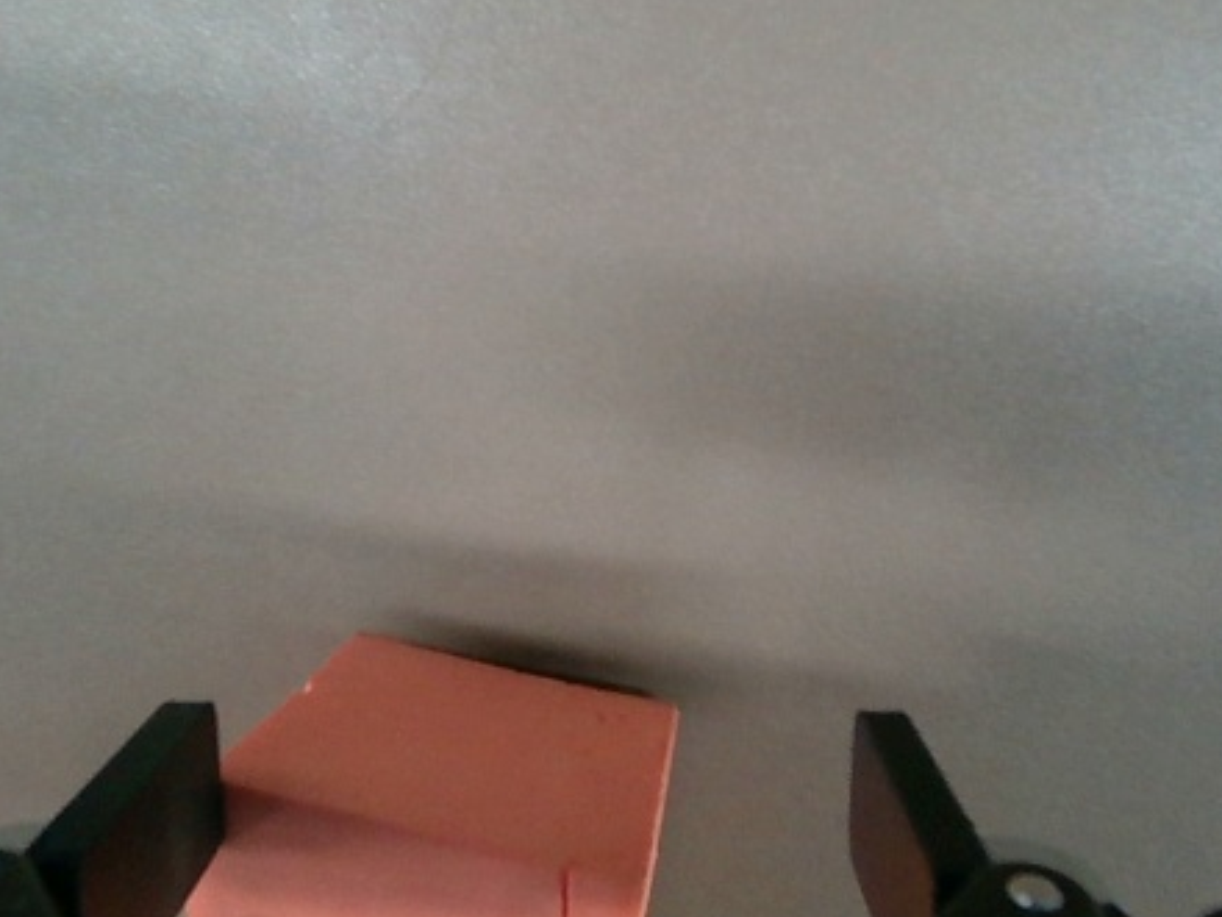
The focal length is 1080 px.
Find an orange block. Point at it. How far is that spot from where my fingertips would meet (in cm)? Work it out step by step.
Where the fingertips would meet: at (538, 766), depth: about 16.4 cm
Orange block: at (440, 848), depth: about 14.1 cm
Ahead = object depth - fingertip depth = 14.1 - 16.4 = -2.3 cm
Right of the fingertips: about -1.2 cm
Down from the fingertips: about 0.2 cm
Straight-line distance = sqrt(ahead^2 + right^2 + down^2) = sqrt((-2.3)^2 + (-1.2)^2 + 0.2^2) = 2.6 cm
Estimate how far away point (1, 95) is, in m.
0.19
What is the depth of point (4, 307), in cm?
19.5
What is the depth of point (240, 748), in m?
0.15
